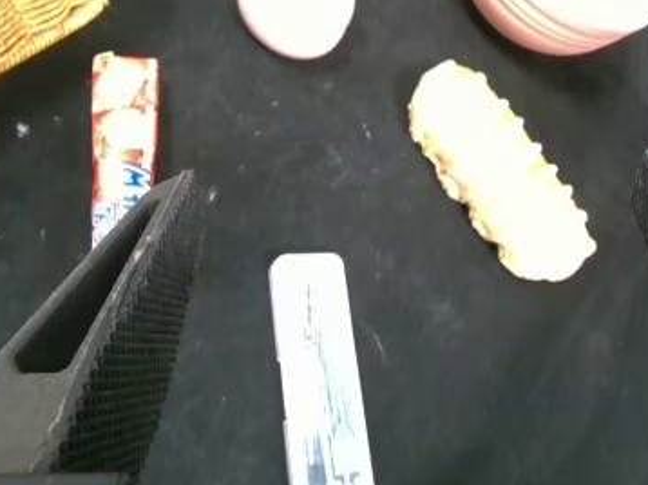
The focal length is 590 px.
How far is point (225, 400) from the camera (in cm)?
25.6
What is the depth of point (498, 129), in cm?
34.0
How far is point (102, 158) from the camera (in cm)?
25.9
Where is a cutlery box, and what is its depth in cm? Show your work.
Pixel: (321, 388)
Endpoints: (283, 392), (359, 384)
Size in the image = √((359 − 283)² + (392 − 384)²) = 76 px
Real size ≈ 3.5 cm
Distance = focal length × real size / size in the image = 590 × 3.5 / 76 = 27.2 cm
